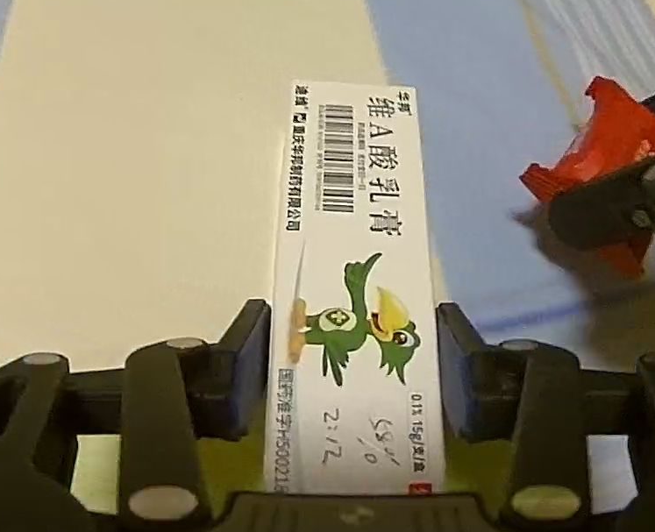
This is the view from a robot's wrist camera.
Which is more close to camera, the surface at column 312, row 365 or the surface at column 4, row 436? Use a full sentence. In the comparison between the surface at column 312, row 365 and the surface at column 4, row 436, the closer to the camera is the surface at column 4, row 436.
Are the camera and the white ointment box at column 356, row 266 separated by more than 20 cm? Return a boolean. false
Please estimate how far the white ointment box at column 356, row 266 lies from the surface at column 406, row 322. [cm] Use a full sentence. The distance of the white ointment box at column 356, row 266 from the surface at column 406, row 322 is about 1.9 cm.
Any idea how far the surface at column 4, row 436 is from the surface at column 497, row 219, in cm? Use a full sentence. distance from the surface at column 4, row 436 to the surface at column 497, row 219 is roughly 16.5 cm
